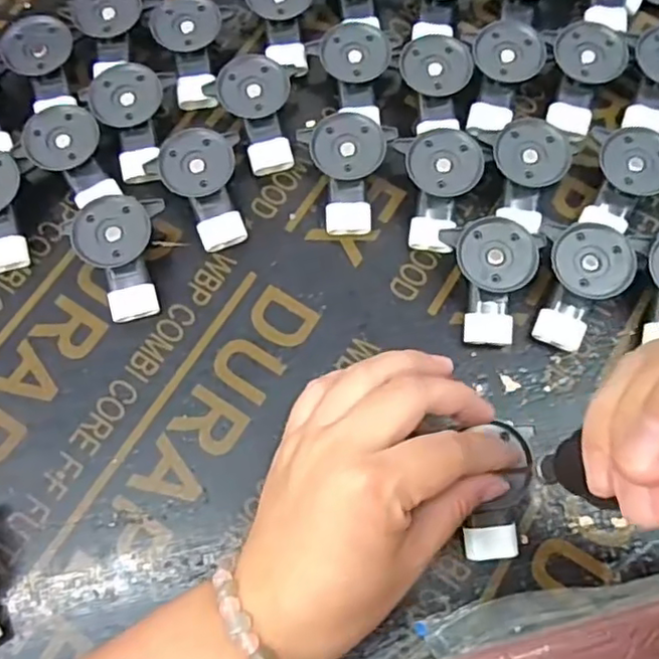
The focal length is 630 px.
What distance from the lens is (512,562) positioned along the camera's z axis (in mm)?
317

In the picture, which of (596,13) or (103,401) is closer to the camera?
(103,401)

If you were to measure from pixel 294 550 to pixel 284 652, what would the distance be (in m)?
0.038

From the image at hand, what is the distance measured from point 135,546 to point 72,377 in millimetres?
100

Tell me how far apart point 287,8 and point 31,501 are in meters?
0.331

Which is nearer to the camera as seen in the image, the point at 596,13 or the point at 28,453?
the point at 28,453

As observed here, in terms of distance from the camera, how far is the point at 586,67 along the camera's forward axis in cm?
38.5

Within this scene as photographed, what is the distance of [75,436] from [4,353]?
2.62 inches

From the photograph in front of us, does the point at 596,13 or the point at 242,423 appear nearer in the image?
the point at 242,423

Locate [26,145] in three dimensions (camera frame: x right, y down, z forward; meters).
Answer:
(-0.176, -0.107, 0.365)

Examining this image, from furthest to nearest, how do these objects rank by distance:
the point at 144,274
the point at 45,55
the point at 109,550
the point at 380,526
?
the point at 45,55 → the point at 144,274 → the point at 109,550 → the point at 380,526

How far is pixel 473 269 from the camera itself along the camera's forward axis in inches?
13.42

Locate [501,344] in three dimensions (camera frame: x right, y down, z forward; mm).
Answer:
(95, 8, 349)

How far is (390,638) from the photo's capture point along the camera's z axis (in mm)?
307

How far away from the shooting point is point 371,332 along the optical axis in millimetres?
360

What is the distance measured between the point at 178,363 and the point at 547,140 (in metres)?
0.247

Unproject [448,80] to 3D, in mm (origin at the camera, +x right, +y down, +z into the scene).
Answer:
(71, -150, 383)

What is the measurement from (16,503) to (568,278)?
317 millimetres

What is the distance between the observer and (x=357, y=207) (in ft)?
1.219

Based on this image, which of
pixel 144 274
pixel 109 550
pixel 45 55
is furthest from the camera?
pixel 45 55

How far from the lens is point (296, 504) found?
0.831ft

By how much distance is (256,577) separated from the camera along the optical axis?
25.2 centimetres

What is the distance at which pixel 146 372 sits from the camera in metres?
0.350
